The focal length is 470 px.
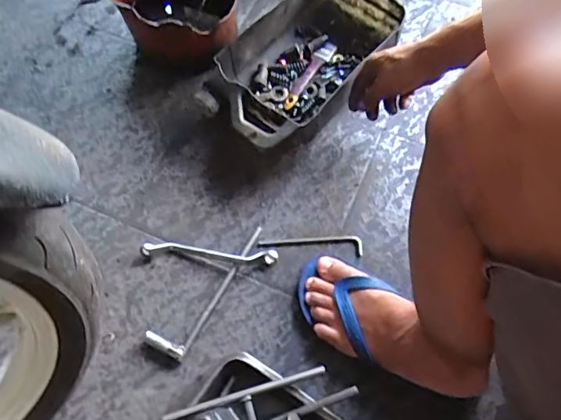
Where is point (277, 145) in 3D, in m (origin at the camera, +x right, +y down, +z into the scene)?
(-0.004, -0.089, 0.646)

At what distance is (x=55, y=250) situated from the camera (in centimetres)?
37.8

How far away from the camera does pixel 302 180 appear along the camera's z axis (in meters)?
0.708

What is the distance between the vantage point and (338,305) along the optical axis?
59.9 centimetres

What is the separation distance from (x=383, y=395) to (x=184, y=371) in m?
0.260

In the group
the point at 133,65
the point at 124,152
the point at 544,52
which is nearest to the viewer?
the point at 544,52

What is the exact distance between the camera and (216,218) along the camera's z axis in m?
0.693

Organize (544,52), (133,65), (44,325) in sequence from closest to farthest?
(544,52) < (44,325) < (133,65)

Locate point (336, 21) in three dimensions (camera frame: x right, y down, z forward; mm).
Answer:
(95, -322, 801)

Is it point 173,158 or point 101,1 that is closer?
point 173,158

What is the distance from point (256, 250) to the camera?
66.8cm

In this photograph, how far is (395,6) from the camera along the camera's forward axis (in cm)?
73.0

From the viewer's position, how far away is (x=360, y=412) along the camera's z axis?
59.4cm

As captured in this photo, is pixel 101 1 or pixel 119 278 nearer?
pixel 119 278

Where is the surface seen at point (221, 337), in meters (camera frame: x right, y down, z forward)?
(-0.079, 0.171, 0.628)

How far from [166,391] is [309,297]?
22.1cm

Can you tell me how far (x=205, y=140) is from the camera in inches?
28.09

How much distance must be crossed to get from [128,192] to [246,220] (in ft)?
0.614

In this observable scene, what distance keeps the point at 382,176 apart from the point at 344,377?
0.294 metres

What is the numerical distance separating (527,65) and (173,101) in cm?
60.7

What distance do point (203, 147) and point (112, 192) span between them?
0.155 m

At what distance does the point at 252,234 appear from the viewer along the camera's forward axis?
679 mm

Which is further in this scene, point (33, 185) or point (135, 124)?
point (135, 124)
